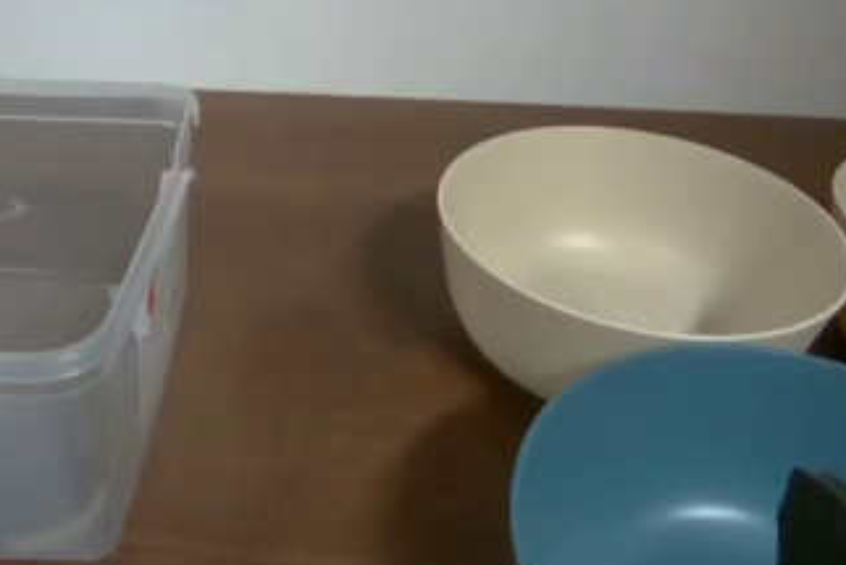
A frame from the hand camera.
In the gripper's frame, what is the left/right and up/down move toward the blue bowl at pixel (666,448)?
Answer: 0.115 metres to the right, then 0.121 metres down
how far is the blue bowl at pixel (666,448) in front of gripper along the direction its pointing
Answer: about 0.157 metres
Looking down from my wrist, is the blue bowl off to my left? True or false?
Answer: false
